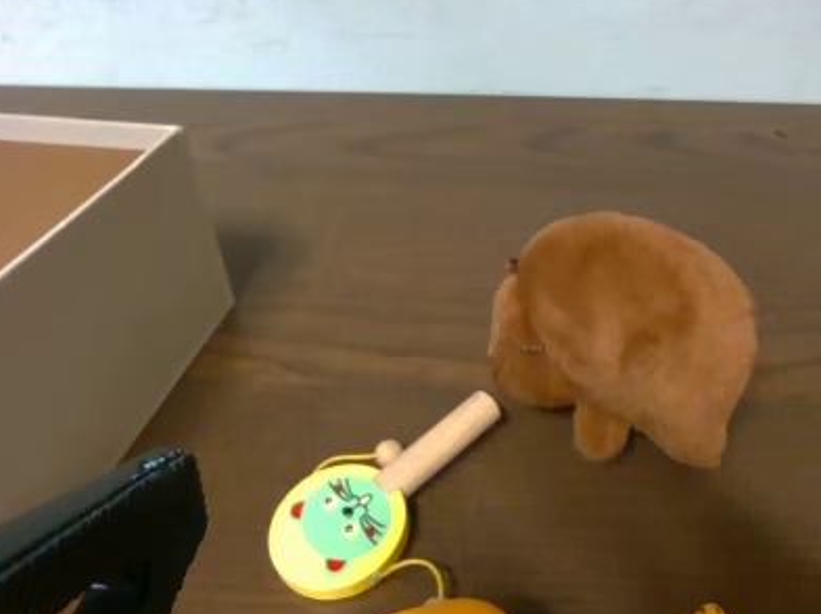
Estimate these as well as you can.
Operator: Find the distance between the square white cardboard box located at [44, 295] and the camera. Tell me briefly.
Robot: Approximately 0.234 m.
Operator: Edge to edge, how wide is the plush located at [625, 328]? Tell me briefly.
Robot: Around 0.106 m across.
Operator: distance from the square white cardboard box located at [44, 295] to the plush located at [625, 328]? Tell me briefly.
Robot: Roughly 0.204 m in a straight line.
